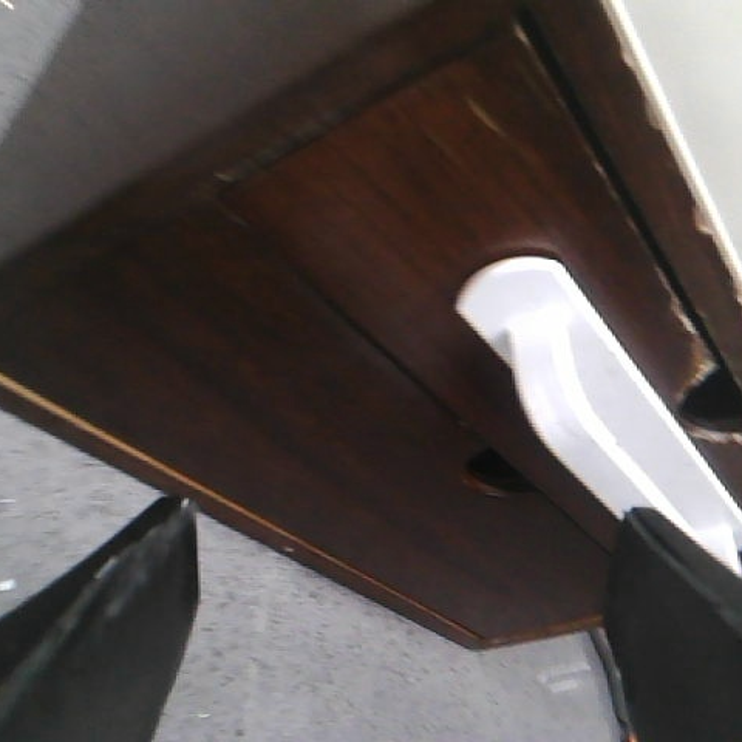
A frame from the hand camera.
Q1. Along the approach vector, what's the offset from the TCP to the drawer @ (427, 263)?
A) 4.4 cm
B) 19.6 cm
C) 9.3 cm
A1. C

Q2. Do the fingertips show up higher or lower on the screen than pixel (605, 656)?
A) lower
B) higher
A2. B

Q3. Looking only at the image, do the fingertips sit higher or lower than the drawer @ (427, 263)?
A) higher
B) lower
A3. B

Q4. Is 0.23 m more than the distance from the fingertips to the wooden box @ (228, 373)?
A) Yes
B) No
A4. A

